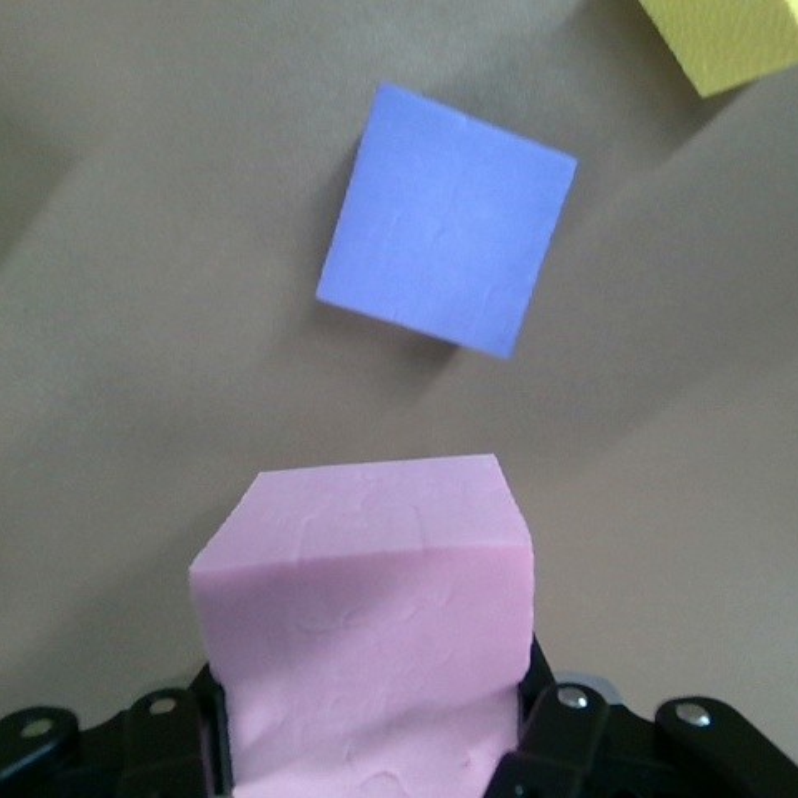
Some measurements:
Teleop here, how wide is the purple block at column 453, row 200 so I can set the jaws?
A) 5.7 cm
B) 3.1 cm
-> A) 5.7 cm
What is the depth value of the pink block at column 364, row 591?
A) 1.2 cm
B) 11.1 cm
C) 5.2 cm
D) 2.5 cm
-> B) 11.1 cm
Along the viewing direction, how far away is the purple block at column 453, row 200?
A) 17.4 cm
B) 32.9 cm
-> A) 17.4 cm
